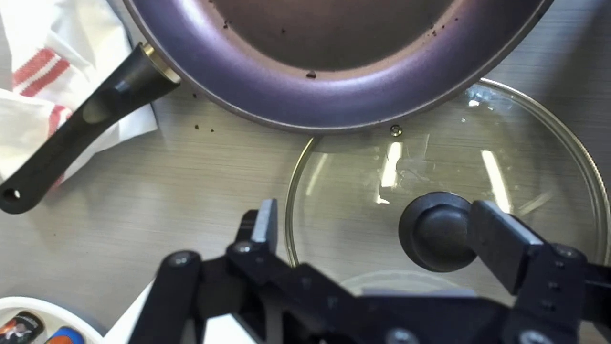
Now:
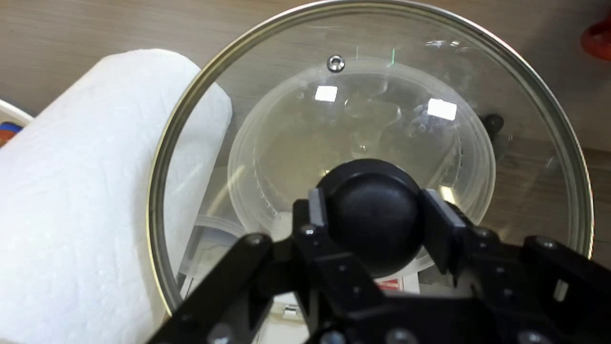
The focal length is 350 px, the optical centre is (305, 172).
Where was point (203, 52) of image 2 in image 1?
hidden
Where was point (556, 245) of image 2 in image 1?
on the gripper
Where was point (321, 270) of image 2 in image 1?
on the gripper
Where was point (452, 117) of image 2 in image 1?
out of view
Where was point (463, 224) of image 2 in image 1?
on the gripper
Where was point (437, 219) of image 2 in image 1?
on the gripper
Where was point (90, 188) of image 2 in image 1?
out of view
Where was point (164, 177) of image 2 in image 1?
out of view
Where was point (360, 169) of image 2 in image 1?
moved
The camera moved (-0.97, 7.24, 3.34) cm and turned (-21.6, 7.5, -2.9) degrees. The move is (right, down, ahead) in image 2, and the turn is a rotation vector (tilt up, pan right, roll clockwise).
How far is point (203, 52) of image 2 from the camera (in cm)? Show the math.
Same point in image 1: hidden, so can't triangulate
Depth ≈ 34.9 cm
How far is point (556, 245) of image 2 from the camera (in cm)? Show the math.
Same point in image 1: it moves with the camera, so can't triangulate
Depth ≈ 11.6 cm
